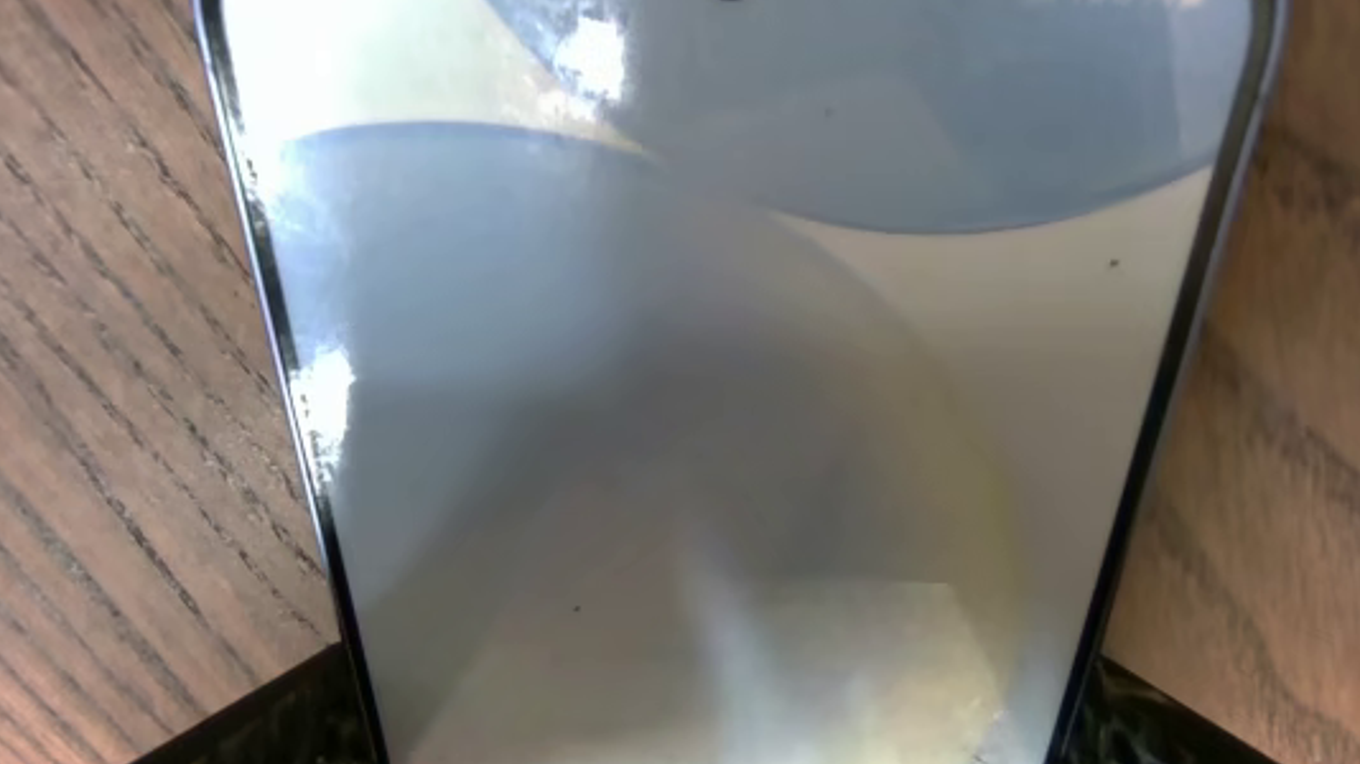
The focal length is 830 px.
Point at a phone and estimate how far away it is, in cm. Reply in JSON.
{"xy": [737, 217], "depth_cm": 6.5}
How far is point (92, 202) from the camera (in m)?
0.073
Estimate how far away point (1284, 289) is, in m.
0.074
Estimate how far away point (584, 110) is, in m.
0.062
